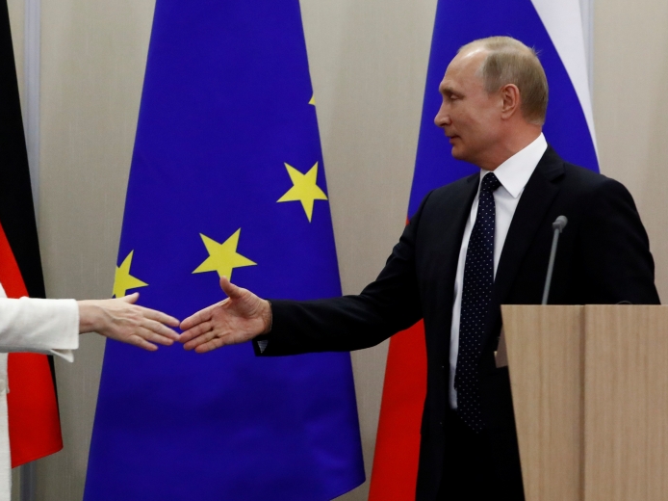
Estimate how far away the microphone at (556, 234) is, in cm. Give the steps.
Edge pixels: (563, 215), (541, 304)
Physical size parallel to the image plane ≈ 15.7 cm
Size in pixels = sqrt((563 - 541)^2 + (304 - 215)^2) = 92 px
Focal length ≈ 3240 px
Depth = focal length * physical size / size in pixels = 3240 * 15.7 / 92 = 552.9 cm
